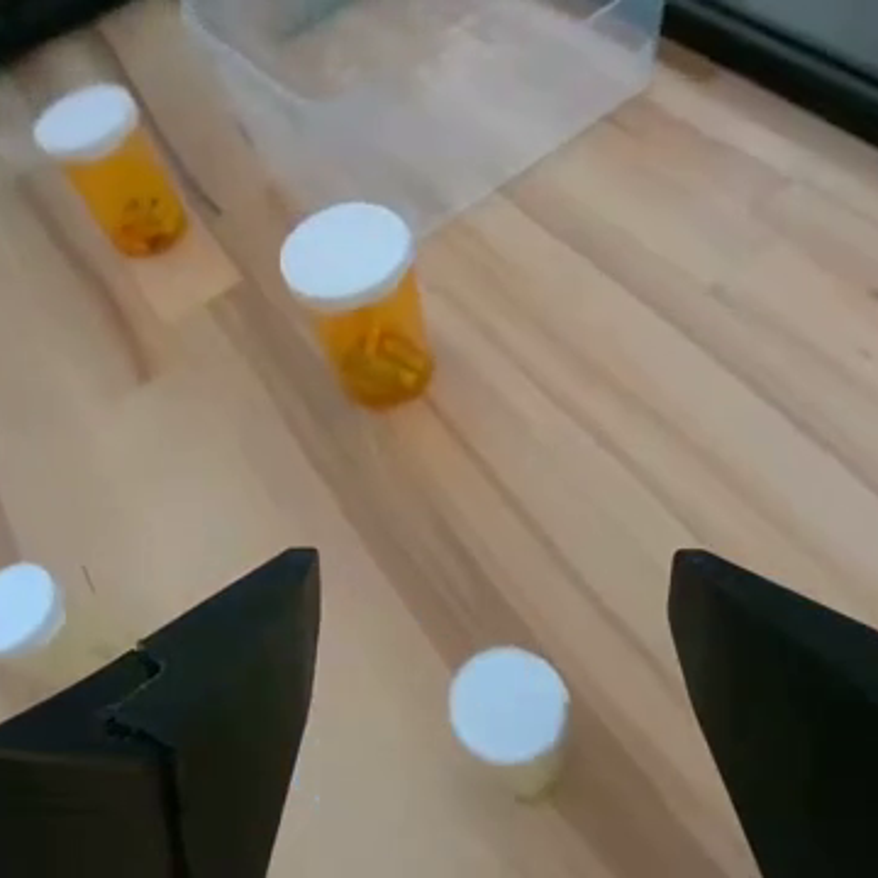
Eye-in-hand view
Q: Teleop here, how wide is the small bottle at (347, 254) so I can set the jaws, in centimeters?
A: Approximately 3.8 cm.
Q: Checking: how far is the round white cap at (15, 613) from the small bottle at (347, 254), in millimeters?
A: About 148 mm apart.
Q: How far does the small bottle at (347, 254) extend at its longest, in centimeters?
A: Somewhere around 7.5 cm.
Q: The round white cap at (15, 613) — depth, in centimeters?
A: 21.5 cm or so.
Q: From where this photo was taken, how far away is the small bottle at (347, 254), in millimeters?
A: About 266 mm.
